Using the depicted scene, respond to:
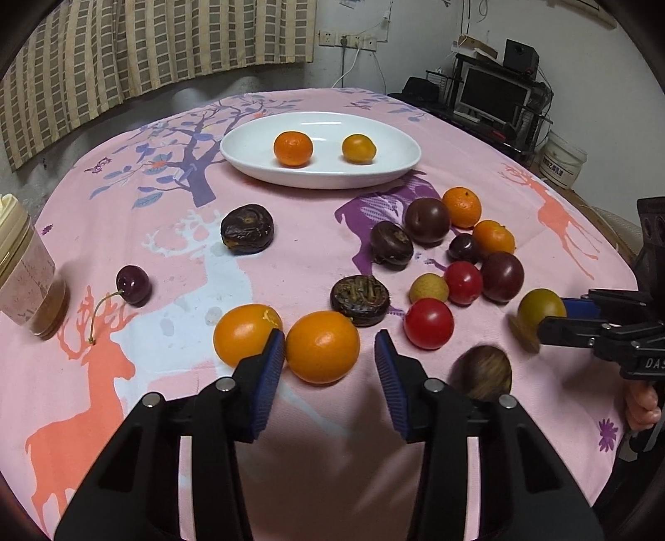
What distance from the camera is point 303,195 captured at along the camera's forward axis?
241mm

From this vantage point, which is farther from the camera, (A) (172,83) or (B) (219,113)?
(A) (172,83)

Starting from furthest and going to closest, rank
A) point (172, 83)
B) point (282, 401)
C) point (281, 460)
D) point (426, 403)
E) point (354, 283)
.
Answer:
point (172, 83), point (354, 283), point (282, 401), point (281, 460), point (426, 403)

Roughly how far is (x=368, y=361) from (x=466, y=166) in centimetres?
35.4

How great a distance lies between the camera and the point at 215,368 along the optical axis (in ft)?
0.432

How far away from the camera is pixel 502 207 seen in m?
0.270

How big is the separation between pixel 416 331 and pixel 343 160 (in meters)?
0.242

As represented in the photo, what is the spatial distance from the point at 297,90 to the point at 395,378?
78.0cm

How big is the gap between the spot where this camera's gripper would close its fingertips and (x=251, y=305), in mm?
45

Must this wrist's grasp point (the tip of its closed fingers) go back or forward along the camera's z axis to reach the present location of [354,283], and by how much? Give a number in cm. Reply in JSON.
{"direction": "forward", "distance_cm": 2.9}

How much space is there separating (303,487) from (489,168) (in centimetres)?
47.4

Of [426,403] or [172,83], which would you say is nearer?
[426,403]

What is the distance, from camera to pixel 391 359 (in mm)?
95

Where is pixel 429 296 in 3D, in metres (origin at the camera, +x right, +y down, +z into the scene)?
(0.064, 0.015, 0.155)

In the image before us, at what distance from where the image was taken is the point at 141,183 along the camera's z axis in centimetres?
26.8

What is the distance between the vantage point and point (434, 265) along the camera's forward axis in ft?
0.647

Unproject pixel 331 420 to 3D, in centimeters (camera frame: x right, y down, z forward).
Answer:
(0.1, 7.6, 11.8)

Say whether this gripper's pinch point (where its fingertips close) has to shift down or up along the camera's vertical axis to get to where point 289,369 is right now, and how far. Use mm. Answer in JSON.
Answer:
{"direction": "down", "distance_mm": 19}

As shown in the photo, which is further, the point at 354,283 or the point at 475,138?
the point at 475,138

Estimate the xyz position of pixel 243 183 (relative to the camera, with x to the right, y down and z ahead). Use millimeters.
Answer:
(-92, -97, 252)

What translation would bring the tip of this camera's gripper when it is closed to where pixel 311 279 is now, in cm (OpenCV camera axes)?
(-1.2, -3.1, 5.1)

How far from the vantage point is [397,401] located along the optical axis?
7.8cm

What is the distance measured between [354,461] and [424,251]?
16.9 centimetres

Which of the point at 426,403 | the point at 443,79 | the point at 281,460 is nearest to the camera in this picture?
the point at 426,403

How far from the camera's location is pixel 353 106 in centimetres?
53.1

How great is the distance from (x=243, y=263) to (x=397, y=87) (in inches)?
60.16

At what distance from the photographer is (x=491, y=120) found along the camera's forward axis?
3.504 ft
